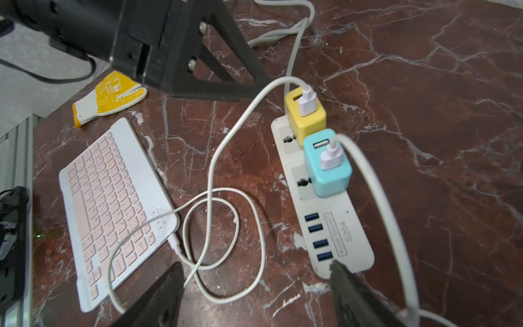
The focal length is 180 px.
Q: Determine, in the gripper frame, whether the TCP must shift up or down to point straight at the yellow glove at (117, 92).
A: Up.
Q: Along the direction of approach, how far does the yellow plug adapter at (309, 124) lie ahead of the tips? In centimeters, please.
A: 8.9 centimeters.
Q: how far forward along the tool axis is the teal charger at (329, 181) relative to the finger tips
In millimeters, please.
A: 54 millimeters.
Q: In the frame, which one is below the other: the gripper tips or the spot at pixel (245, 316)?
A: The spot at pixel (245, 316).
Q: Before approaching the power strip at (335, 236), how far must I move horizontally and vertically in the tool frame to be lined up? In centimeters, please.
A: 6.7 centimeters to the right, 3.3 centimeters down.
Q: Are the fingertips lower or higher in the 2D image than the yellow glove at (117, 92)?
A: Lower.
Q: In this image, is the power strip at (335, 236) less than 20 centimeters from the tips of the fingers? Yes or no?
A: Yes.
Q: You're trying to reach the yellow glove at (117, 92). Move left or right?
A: Left.
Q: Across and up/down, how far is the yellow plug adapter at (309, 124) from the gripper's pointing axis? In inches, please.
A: 1.7 inches to the right, 1.9 inches up.
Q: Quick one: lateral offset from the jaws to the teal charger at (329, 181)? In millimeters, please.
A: 53 millimeters to the right.
